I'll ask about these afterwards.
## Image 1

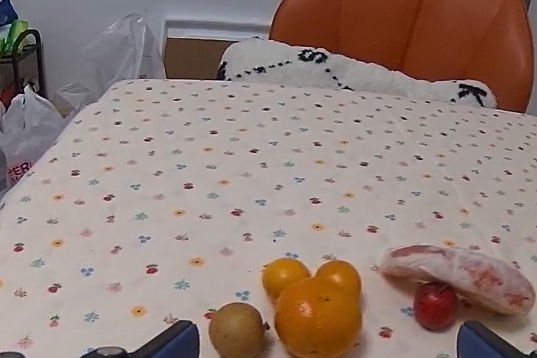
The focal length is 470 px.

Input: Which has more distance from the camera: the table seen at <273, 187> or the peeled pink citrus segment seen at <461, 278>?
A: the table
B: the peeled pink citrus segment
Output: A
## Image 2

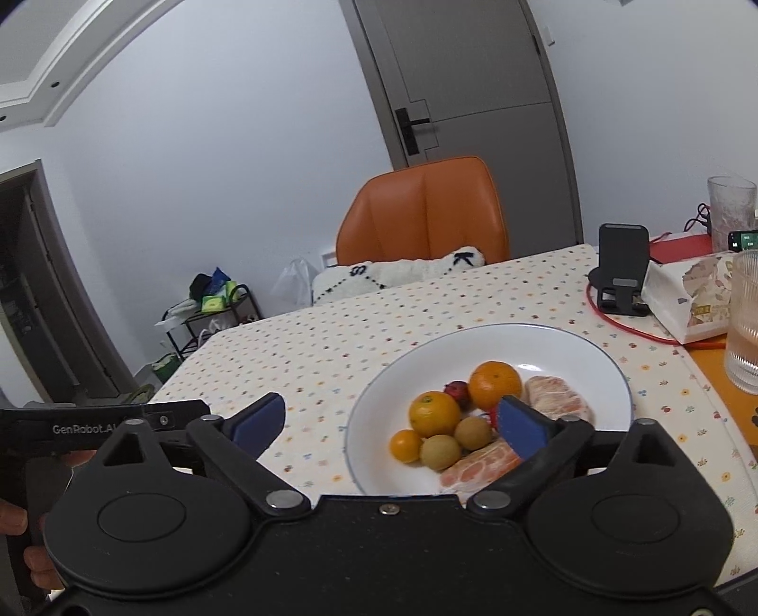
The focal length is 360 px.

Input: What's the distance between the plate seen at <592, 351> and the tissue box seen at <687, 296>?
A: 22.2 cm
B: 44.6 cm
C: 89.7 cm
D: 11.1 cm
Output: D
